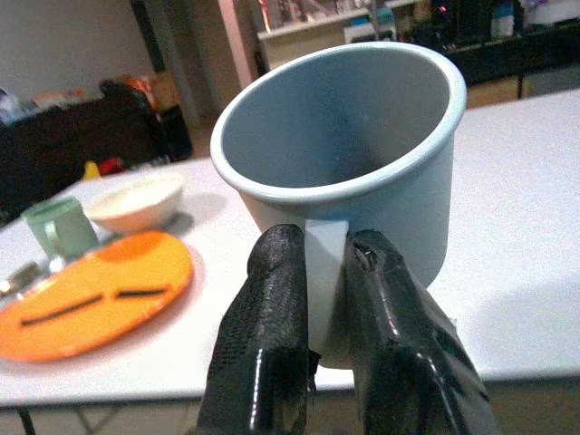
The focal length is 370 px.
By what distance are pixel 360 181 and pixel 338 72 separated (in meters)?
0.068

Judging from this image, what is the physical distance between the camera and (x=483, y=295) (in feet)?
1.044

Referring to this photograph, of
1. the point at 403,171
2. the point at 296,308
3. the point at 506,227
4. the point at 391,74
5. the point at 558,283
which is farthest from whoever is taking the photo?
the point at 506,227

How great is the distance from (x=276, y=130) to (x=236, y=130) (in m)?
0.023

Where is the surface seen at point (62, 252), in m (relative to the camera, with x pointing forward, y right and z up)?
(0.546, -0.337, -0.047)

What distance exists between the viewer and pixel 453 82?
0.322ft

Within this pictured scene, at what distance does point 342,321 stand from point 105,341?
13.78 inches

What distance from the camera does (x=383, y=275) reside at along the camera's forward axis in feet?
0.232

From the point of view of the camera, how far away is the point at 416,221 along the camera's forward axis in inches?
4.15

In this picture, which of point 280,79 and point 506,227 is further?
point 506,227

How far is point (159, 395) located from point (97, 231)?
40.1cm

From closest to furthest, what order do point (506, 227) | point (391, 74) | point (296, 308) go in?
1. point (296, 308)
2. point (391, 74)
3. point (506, 227)

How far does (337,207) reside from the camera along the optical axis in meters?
0.089

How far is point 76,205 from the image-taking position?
0.563 m

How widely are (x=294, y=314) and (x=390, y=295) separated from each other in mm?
17

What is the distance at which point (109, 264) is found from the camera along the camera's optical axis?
19.95 inches

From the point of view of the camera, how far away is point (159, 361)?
1.112 feet

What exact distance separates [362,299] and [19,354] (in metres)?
0.419

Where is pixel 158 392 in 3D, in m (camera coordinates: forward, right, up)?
(0.307, -0.110, -0.143)

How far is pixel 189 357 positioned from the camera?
1.100 ft

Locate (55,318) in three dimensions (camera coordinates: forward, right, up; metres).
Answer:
(0.417, -0.265, -0.111)

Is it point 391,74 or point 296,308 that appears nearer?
point 296,308

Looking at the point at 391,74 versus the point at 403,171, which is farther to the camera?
the point at 391,74
